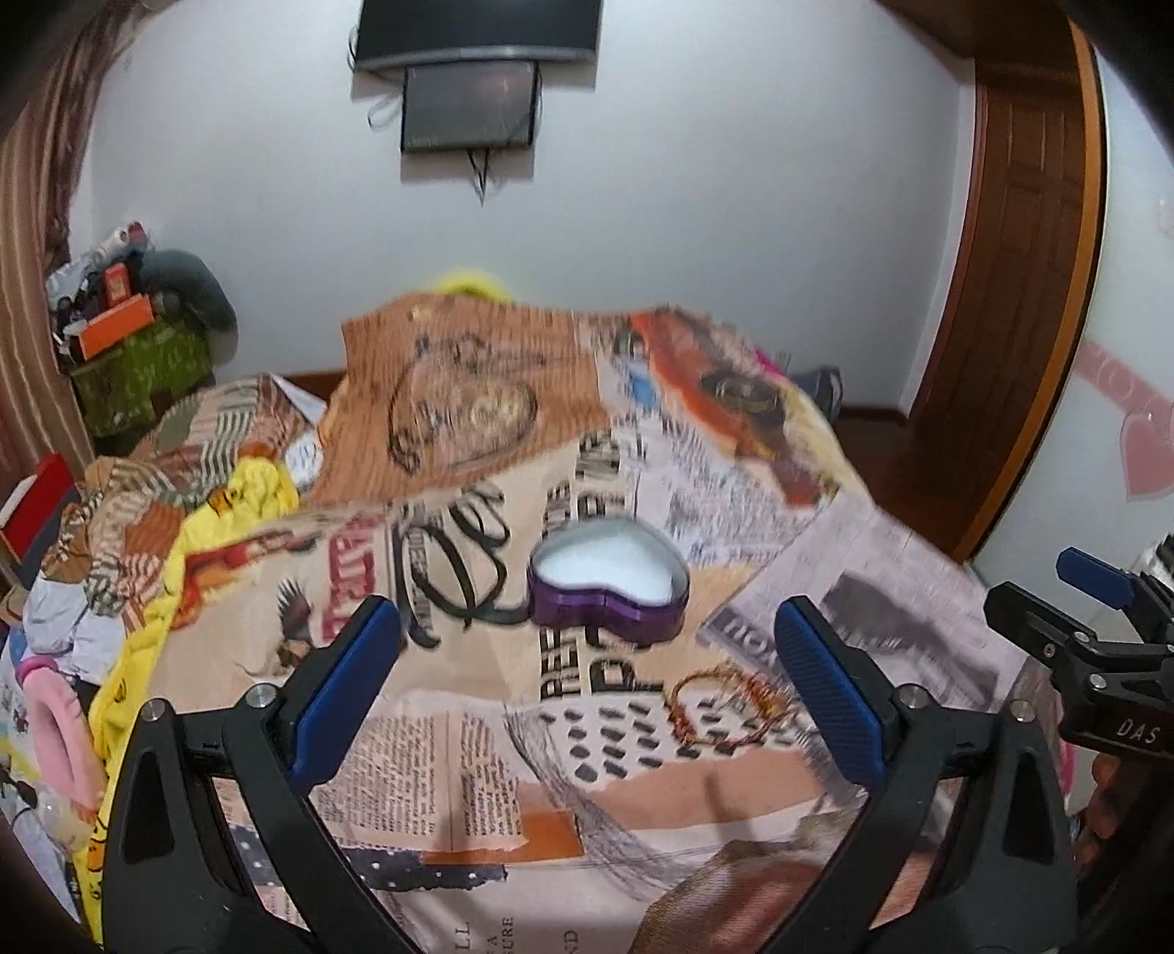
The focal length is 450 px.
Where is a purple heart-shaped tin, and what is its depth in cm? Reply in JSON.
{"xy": [613, 574], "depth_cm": 28.1}
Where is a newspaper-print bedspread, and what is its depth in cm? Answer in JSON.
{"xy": [515, 796], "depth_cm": 16.2}
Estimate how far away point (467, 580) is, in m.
0.32
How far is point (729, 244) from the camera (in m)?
1.39
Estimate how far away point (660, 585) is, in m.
0.27
